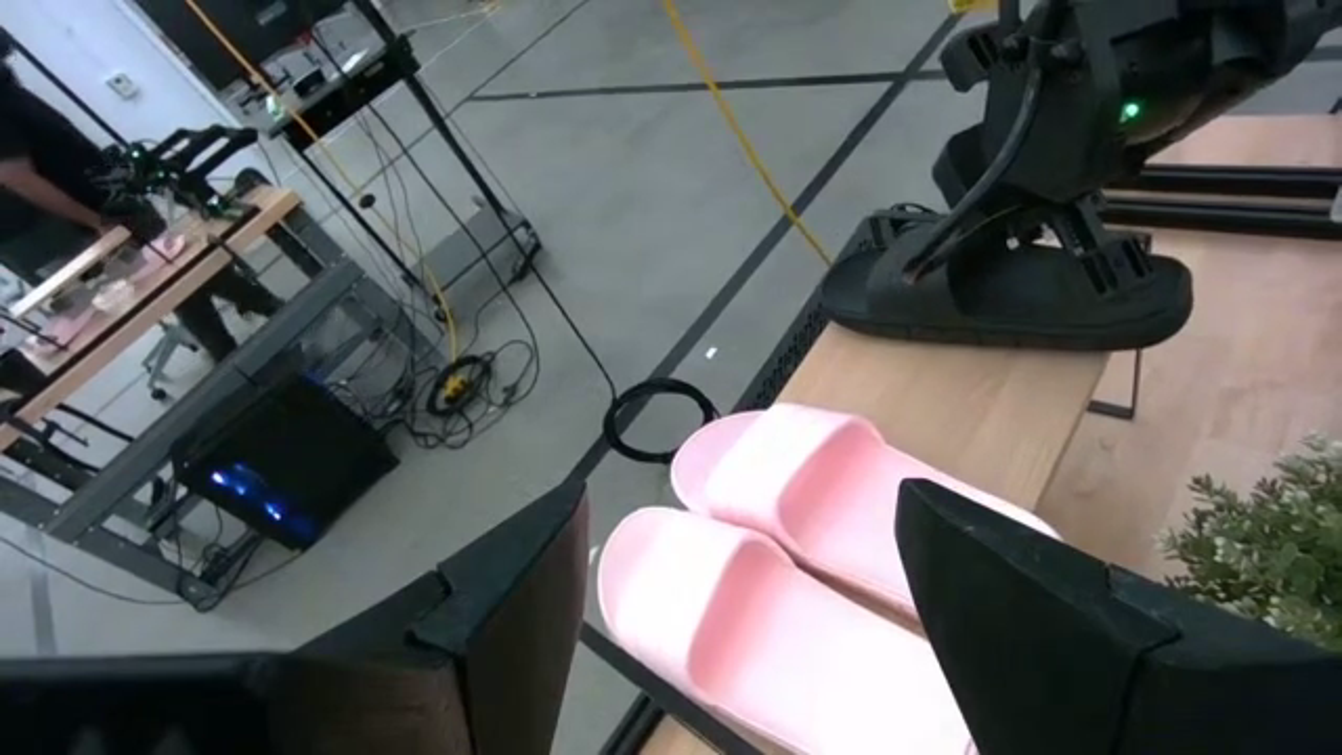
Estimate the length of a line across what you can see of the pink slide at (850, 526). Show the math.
Actual size ≈ 8.9 cm
Edge pixels: (826, 575), (890, 447)
Size in pixels = √((890 - 826)² + (575 - 447)²) = 143 px
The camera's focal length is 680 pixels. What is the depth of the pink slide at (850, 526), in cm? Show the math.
Distance from the camera = focal length · actual size / size in pixels = 680 · 8.9 / 143 = 42.3 cm
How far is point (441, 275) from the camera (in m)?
2.966
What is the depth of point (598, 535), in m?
1.825
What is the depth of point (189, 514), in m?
2.454
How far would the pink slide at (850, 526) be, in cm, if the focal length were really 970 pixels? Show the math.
Distance from the camera = focal length · actual size / size in pixels = 970 · 8.9 / 143 = 60.4 cm
